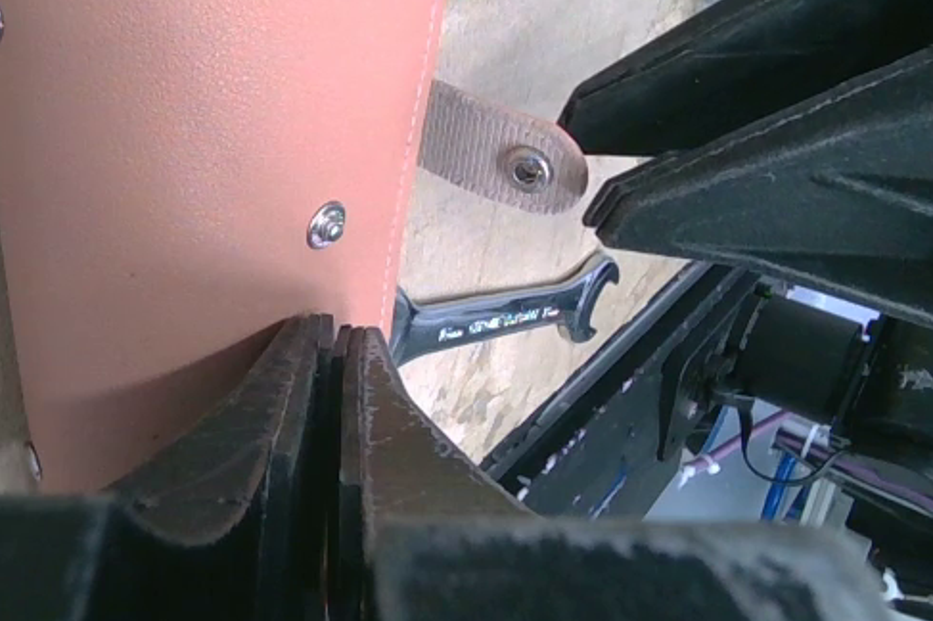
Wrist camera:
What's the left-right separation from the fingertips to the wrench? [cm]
3.3 right
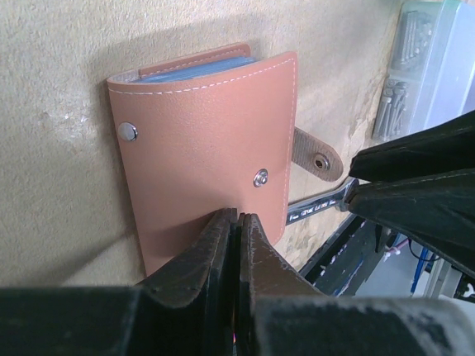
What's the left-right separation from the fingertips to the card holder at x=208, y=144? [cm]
0.9 left
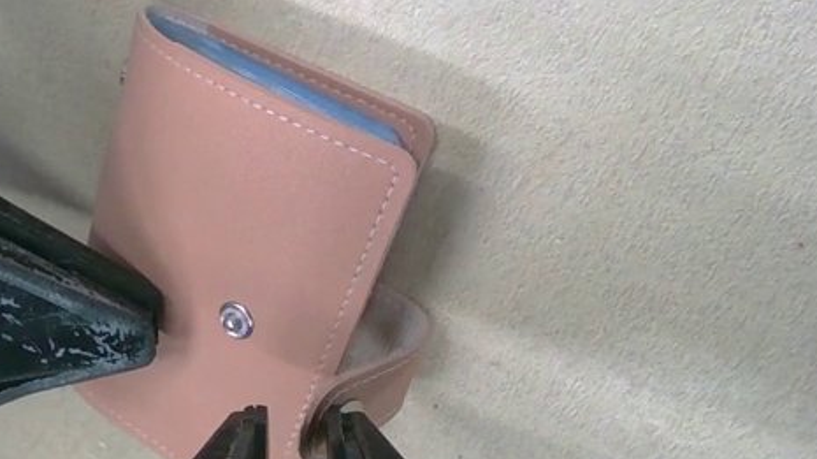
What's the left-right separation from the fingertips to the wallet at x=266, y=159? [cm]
0.6 left
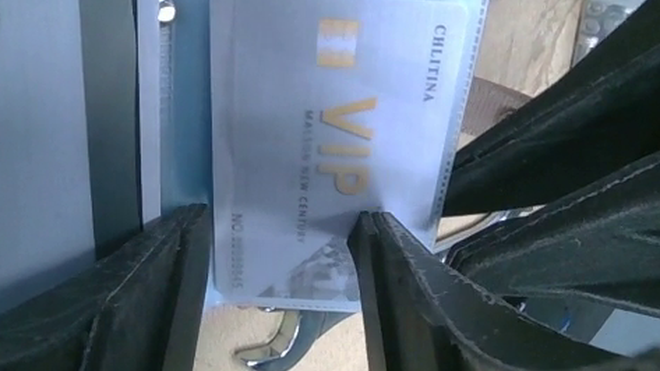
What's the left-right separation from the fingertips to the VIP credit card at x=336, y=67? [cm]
1.2 right
